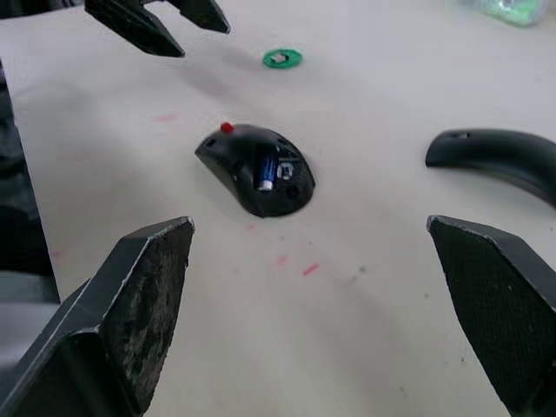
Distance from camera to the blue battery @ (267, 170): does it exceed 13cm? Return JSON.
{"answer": true}
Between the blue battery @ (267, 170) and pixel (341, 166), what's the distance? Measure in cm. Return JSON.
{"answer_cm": 6.8}
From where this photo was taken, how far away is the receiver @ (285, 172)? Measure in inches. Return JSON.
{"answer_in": 9.6}
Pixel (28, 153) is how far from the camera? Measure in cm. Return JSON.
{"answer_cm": 31.9}
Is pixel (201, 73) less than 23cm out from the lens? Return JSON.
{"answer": false}
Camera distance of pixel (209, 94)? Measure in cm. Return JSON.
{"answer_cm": 36.7}
